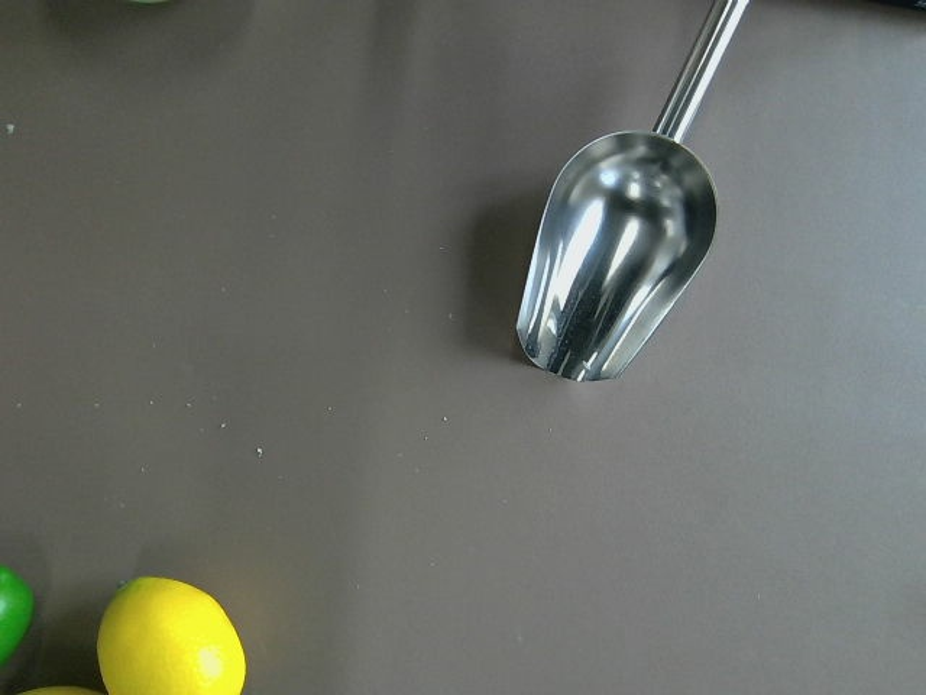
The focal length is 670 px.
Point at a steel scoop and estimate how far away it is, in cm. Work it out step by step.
Location: (625, 235)
Edges: (566, 165), (715, 204)
Apparent span = √((715 − 566)² + (204 − 165)²) = 154 px
Physical span ≈ 8.7 cm
Depth = focal length × physical span ÷ apparent span = 670 × 8.7 ÷ 154 = 37.9 cm
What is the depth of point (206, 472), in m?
0.405
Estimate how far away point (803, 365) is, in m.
0.425
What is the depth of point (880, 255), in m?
0.433
